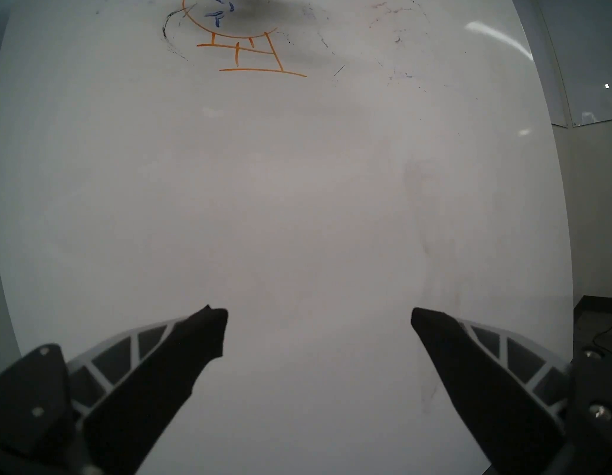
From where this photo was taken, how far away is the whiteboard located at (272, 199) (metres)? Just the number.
0.282
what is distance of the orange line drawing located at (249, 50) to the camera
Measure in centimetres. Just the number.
27.6
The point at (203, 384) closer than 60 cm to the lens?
yes
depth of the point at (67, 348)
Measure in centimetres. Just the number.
19.7
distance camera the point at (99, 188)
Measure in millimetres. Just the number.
214
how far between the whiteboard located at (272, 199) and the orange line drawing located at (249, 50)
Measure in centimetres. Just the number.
15.4
